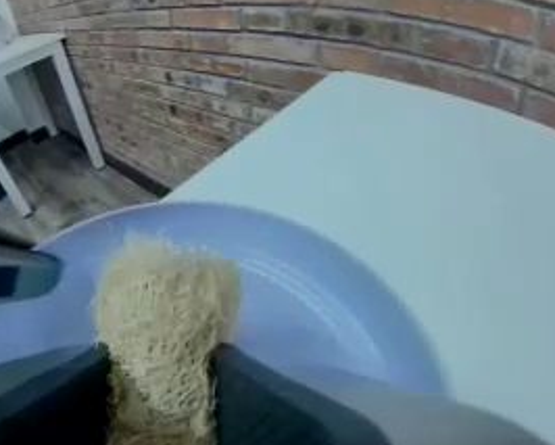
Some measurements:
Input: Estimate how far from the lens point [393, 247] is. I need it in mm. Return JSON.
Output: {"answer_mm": 241}
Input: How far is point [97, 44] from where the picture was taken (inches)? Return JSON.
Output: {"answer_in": 38.9}
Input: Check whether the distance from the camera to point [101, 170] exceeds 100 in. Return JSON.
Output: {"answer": false}
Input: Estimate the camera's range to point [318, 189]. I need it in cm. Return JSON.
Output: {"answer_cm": 28.2}
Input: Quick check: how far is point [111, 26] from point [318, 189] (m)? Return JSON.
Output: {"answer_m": 1.054}
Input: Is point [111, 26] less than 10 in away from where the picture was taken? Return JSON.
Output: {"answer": false}
